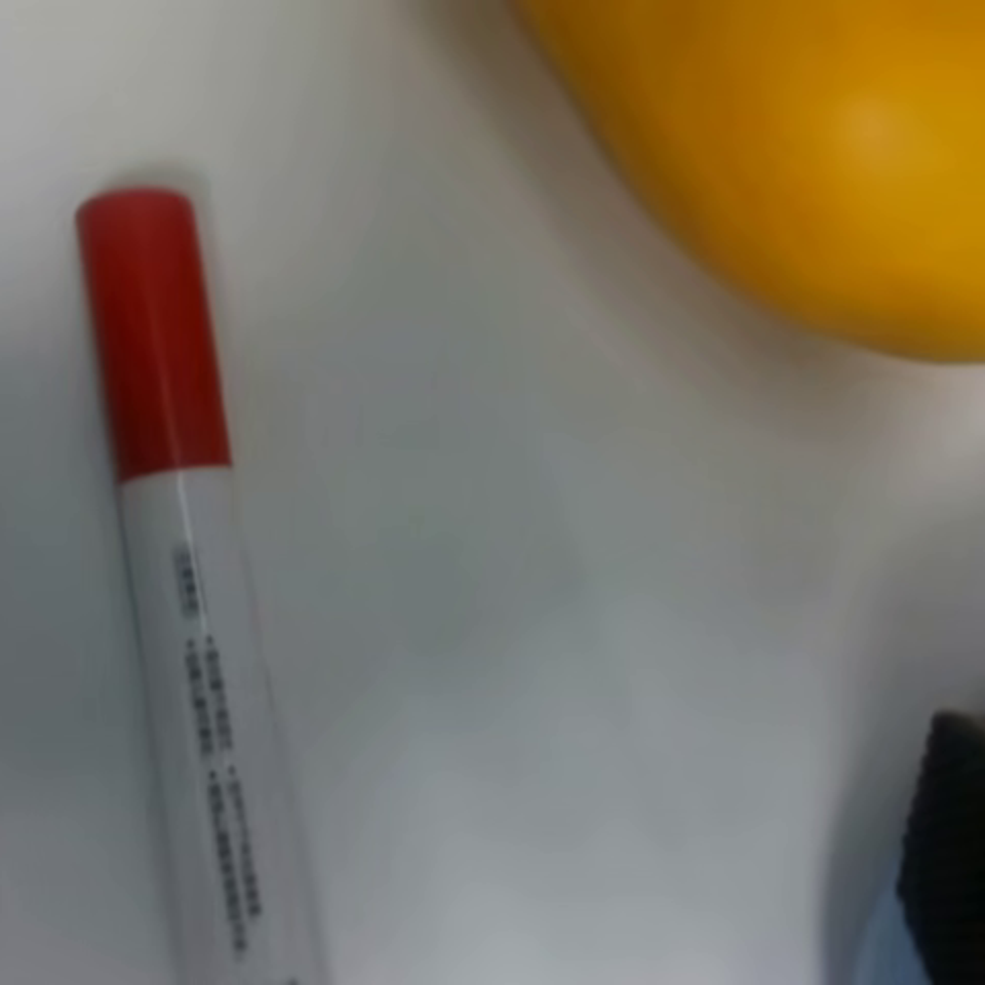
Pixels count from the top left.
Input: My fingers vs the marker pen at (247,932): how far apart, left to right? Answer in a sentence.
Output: The left/right gap between the gripper fingers and the marker pen at (247,932) measures 0.022 metres to the left.
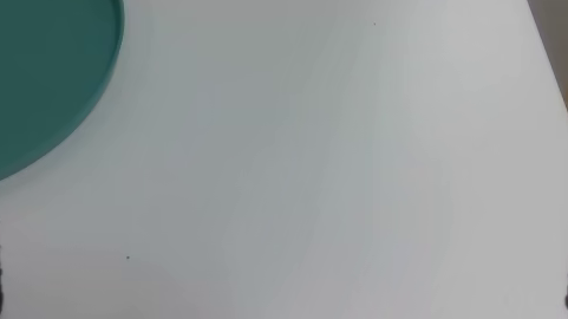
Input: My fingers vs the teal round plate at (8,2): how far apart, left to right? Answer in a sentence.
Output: The left/right gap between the gripper fingers and the teal round plate at (8,2) measures 0.173 metres to the left.
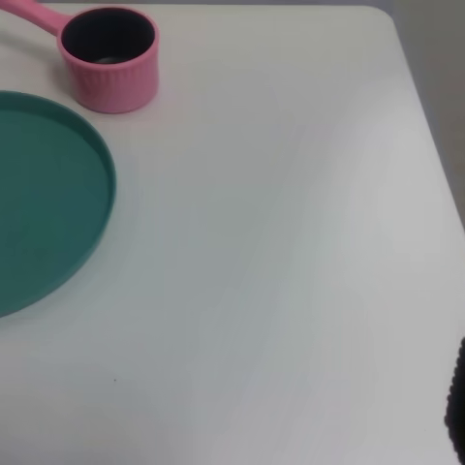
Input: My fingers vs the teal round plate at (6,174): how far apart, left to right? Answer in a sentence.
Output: The left/right gap between the gripper fingers and the teal round plate at (6,174) measures 0.160 metres to the left.
